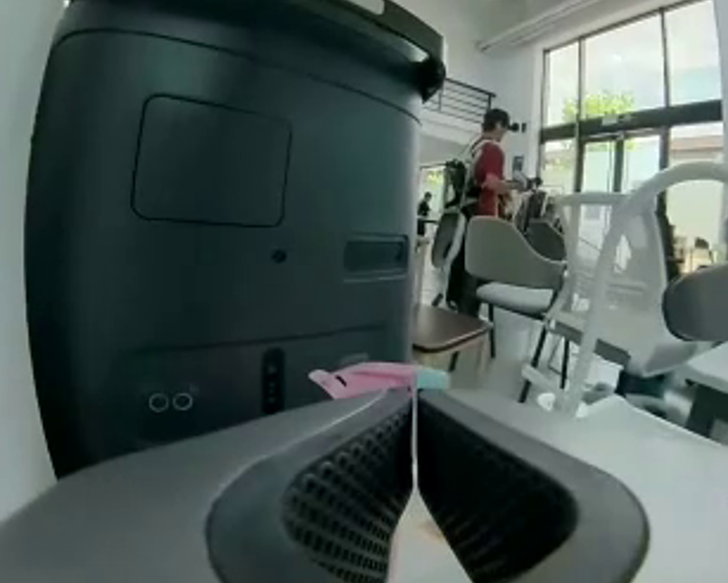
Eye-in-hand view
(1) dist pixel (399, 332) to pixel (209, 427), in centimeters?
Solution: Roughly 29.8 cm.
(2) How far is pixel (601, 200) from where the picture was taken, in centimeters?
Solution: Somewhere near 99.9 cm.
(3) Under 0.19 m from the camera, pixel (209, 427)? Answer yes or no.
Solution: no
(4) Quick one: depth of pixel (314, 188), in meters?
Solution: I'd say 0.414 m.
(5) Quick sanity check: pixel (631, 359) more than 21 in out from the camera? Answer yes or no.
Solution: yes
